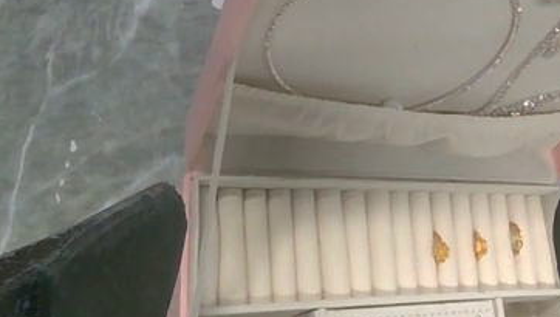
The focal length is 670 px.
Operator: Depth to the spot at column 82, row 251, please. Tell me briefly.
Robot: Somewhere near 108 millimeters.
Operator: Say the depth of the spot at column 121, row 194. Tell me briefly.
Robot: Around 404 millimeters.
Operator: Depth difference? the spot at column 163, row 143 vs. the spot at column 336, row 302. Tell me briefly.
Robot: Roughly 77 millimeters.
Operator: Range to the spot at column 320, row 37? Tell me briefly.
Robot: Roughly 283 millimeters from the viewpoint.
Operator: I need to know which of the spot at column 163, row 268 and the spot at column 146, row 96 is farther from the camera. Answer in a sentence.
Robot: The more distant is the spot at column 146, row 96.
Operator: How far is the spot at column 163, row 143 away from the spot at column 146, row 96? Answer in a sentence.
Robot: That's roughly 31 millimeters.
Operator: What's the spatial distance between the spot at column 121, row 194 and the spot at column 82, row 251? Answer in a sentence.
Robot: I get 303 millimeters.
